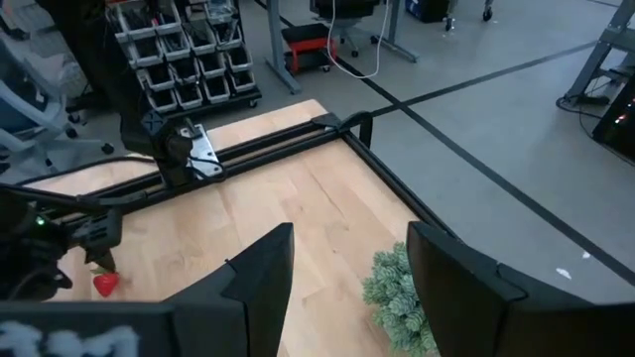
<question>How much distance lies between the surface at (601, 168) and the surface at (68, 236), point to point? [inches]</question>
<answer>95.8in</answer>
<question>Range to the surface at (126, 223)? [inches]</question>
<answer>23.3in</answer>
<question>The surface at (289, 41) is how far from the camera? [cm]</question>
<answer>250.5cm</answer>
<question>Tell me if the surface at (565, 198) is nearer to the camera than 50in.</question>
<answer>nope</answer>
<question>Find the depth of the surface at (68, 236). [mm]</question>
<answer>414mm</answer>
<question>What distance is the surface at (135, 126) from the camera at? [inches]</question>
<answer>20.0in</answer>
